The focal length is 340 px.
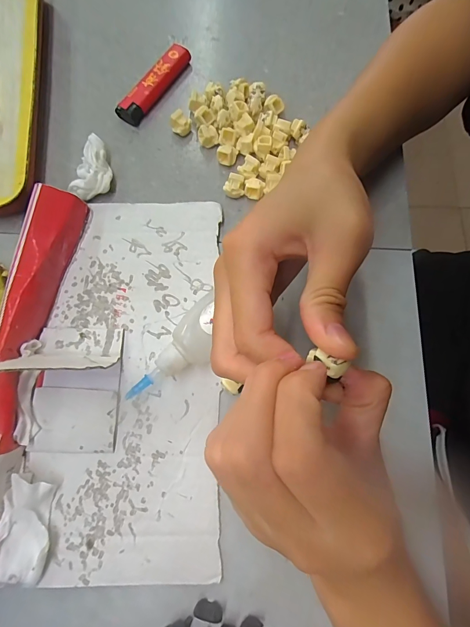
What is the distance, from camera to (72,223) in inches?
9.06

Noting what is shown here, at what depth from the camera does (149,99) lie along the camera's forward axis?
26.4cm

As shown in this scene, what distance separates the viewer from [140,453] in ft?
0.676

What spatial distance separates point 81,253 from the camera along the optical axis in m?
0.237

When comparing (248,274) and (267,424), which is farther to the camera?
(248,274)

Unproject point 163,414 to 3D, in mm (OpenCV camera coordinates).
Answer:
(-45, 64, 213)

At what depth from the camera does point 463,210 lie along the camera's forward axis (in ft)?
3.601

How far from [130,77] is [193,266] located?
0.177 meters

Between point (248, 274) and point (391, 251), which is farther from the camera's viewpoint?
point (391, 251)

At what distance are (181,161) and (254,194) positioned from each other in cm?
6.4

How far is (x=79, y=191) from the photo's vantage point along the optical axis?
23.8 centimetres

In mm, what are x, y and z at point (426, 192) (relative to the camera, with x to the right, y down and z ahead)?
(595, -376, 1047)

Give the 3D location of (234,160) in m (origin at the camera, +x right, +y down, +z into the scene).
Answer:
(-0.001, -0.116, 0.256)

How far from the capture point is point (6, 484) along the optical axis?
18.9 centimetres

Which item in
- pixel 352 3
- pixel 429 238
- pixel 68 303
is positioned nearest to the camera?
pixel 68 303

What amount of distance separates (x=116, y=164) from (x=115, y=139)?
22mm

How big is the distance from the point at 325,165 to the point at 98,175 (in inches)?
6.45

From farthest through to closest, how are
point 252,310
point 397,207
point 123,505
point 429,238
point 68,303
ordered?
1. point 429,238
2. point 397,207
3. point 68,303
4. point 123,505
5. point 252,310

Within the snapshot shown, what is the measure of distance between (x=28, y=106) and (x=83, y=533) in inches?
11.50

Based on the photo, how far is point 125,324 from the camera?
0.225 m

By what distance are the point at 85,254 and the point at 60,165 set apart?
0.079m

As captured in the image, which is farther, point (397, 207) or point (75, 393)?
point (397, 207)

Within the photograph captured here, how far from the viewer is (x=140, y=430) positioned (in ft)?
0.688
